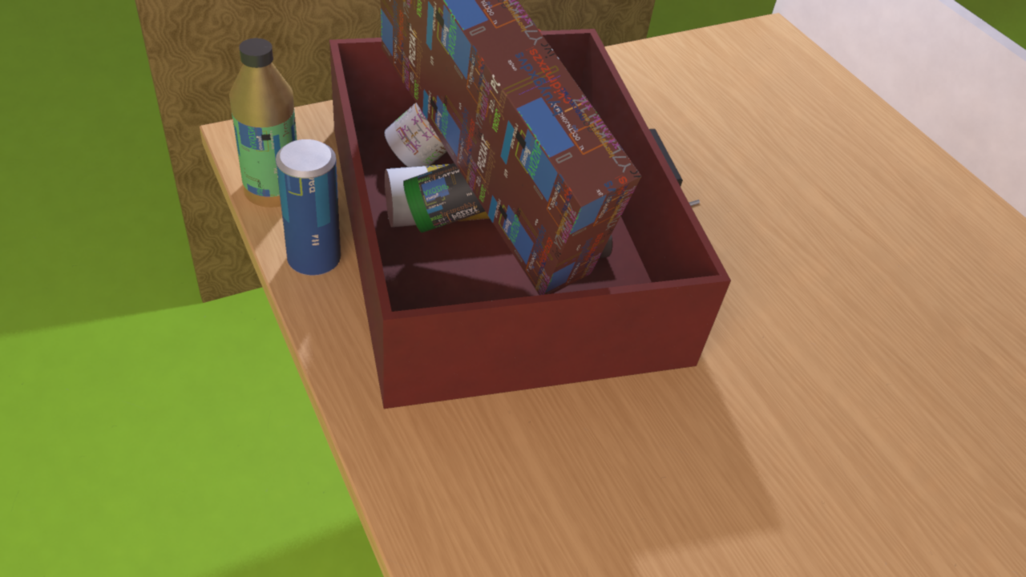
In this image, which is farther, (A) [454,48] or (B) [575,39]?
(B) [575,39]

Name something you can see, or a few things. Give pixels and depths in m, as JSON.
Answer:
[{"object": "can", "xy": [309, 206], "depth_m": 0.825}, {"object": "bottle", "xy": [260, 121], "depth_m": 0.876}]

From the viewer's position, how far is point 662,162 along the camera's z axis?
884 mm

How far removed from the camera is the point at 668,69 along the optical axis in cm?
121.7

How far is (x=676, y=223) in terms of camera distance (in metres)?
0.859

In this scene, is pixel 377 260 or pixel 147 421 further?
pixel 147 421

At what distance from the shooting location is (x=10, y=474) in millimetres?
1396

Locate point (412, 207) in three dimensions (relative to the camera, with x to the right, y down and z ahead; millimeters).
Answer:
(-96, -77, 861)

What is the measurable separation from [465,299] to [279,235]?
20.7cm

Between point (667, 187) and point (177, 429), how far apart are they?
98.2cm

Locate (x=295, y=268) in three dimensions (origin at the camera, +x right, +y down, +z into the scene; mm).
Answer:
(-214, -20, 890)

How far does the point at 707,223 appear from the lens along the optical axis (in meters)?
1.012

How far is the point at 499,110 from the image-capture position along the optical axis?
2.257 ft

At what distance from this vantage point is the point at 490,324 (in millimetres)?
747

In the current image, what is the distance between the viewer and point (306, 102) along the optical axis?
4.798ft

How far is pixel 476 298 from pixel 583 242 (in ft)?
0.667

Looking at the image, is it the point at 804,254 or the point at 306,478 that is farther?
the point at 306,478

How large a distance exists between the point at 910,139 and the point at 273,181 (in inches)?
31.30
